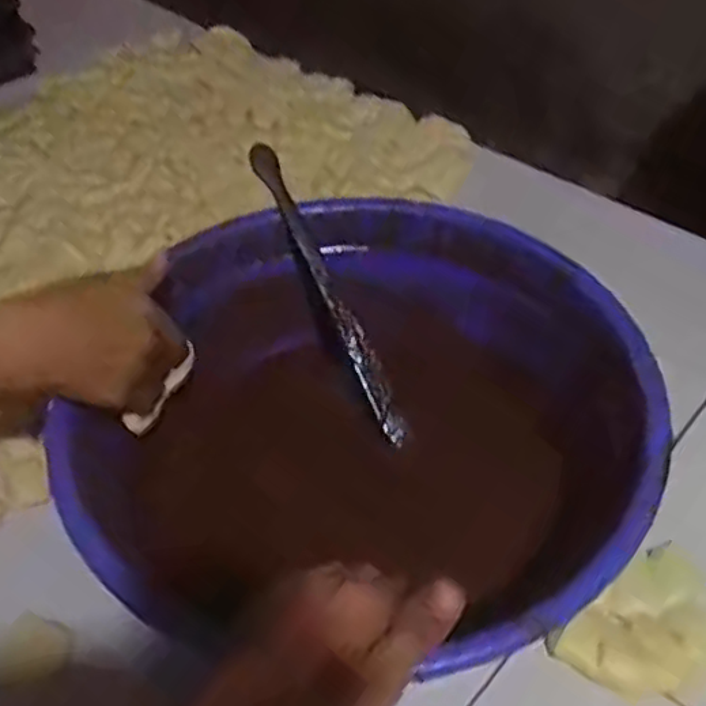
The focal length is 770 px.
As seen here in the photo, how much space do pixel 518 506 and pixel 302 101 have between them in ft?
2.246

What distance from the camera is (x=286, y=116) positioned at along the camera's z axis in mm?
1045

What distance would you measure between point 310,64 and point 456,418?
0.803 metres

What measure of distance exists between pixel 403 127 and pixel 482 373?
516 mm

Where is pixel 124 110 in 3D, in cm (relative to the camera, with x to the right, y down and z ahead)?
(-31.5, -33.4, 107.1)

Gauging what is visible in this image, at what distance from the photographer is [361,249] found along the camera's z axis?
687mm

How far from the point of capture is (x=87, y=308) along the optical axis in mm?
551

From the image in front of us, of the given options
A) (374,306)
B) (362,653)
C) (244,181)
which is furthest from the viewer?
(244,181)

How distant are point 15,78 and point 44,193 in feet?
0.942

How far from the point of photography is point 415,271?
2.205 ft

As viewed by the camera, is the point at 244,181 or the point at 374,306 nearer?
the point at 374,306

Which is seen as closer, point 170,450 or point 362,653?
point 362,653

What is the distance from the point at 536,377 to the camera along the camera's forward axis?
0.634 m

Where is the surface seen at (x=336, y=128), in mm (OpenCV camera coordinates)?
(-22, -299, 1035)

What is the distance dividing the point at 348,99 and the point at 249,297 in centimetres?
48.8

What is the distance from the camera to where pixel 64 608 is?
2.263 ft

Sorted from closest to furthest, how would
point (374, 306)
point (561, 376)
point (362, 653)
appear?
point (362, 653), point (561, 376), point (374, 306)

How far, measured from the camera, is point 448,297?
666 mm

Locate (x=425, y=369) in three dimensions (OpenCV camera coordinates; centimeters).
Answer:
(6.3, 1.4, 67.6)

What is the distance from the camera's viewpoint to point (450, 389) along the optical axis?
0.668 m

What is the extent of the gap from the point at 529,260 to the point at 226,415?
31.6cm

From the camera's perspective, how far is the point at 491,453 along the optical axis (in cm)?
64.7

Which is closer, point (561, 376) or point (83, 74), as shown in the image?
point (561, 376)
